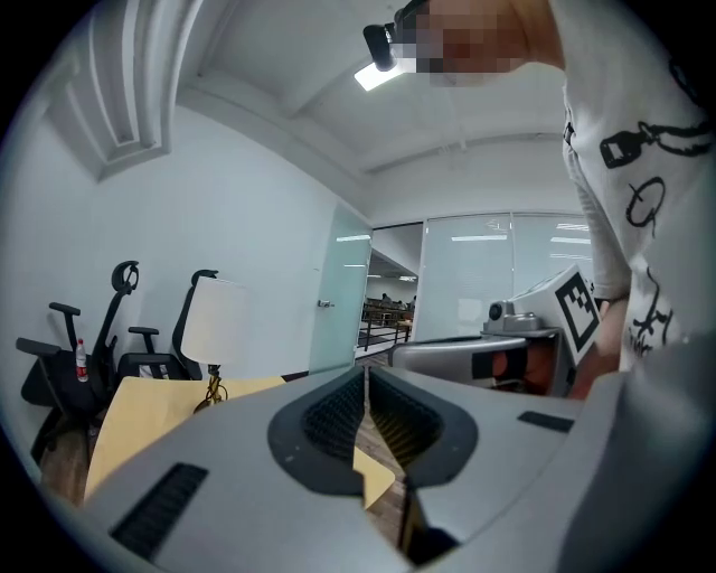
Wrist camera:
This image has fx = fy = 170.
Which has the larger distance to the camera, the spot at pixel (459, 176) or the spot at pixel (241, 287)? the spot at pixel (459, 176)
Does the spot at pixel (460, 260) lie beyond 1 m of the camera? yep
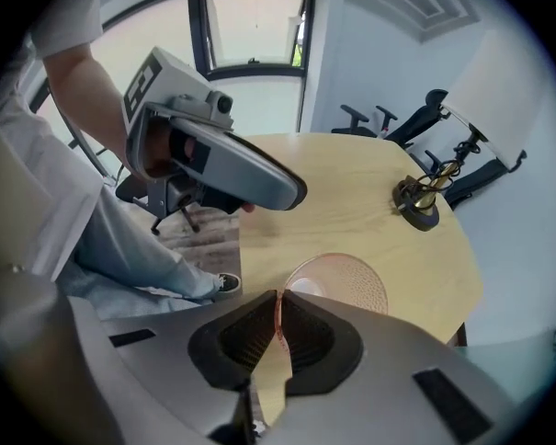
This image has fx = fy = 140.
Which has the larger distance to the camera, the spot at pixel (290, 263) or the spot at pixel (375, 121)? the spot at pixel (375, 121)
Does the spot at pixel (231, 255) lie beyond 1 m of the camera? nope
